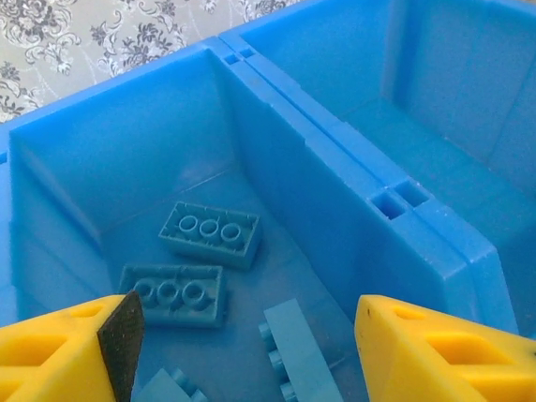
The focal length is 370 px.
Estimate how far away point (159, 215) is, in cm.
29.1
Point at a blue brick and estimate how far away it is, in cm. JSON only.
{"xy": [185, 296], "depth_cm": 21.6}
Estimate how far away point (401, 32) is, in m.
0.29
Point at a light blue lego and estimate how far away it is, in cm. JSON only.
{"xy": [297, 360], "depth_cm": 17.5}
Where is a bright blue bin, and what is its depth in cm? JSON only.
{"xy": [93, 168], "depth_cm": 25.5}
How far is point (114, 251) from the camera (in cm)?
27.6
